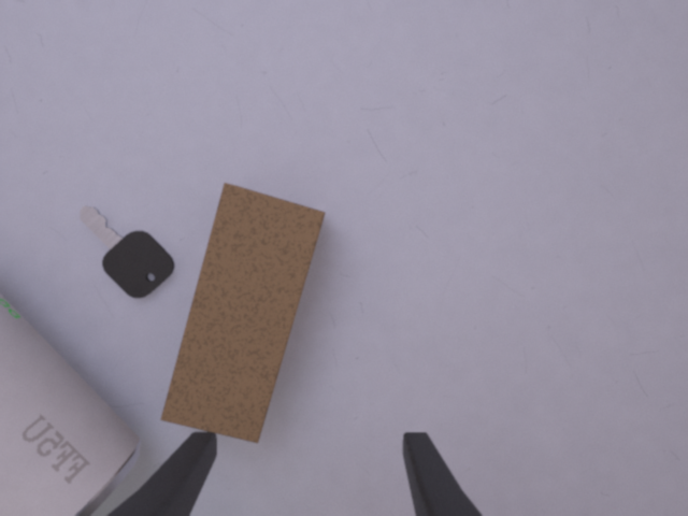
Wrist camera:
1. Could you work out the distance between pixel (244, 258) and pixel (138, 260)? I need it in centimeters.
6 cm
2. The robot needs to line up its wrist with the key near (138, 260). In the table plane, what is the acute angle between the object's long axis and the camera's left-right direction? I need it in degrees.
49 degrees
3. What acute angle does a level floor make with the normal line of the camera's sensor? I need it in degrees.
82 degrees
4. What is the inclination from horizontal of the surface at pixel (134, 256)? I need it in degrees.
0 degrees
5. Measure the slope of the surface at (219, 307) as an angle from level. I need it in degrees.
0 degrees
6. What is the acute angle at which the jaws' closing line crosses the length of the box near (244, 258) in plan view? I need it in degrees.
73 degrees
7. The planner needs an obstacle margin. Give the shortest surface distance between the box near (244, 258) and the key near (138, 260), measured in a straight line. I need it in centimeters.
2 cm
